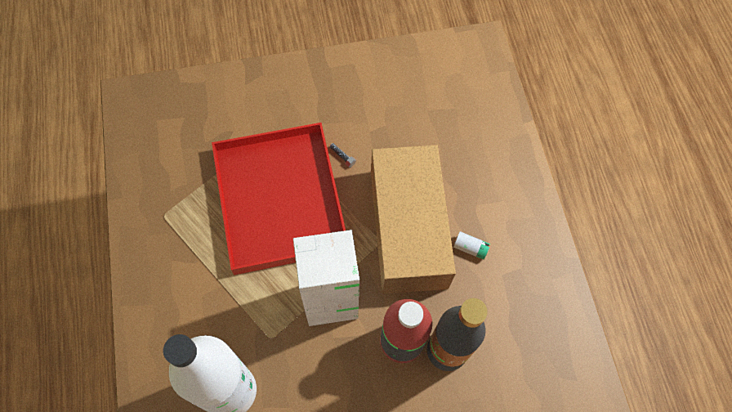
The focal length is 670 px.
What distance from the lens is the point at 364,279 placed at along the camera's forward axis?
1.012 meters

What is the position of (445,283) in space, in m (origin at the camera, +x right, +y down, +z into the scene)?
(0.116, 0.112, 0.976)

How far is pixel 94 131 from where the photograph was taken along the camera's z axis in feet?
6.131

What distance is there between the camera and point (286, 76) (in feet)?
3.771

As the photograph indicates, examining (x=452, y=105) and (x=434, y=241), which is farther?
(x=452, y=105)

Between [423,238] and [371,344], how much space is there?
173 mm

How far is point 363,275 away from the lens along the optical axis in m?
1.014

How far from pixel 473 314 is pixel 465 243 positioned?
0.263m

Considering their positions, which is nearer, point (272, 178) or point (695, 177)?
point (272, 178)

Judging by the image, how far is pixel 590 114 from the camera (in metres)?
1.919

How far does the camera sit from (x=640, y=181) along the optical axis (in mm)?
1839

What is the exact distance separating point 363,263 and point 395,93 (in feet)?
1.009

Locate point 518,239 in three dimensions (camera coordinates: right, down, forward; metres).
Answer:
(0.236, 0.051, 1.041)

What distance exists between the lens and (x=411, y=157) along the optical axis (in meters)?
1.004

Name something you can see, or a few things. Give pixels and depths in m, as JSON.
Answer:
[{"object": "battery", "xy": [471, 245], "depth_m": 1.009}, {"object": "bottle", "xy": [405, 330], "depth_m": 0.841}, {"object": "tray", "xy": [274, 194], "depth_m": 1.057}]

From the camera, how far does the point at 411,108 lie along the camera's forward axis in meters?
1.129

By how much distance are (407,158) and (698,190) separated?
3.890 feet

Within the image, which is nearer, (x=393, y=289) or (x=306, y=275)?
(x=306, y=275)
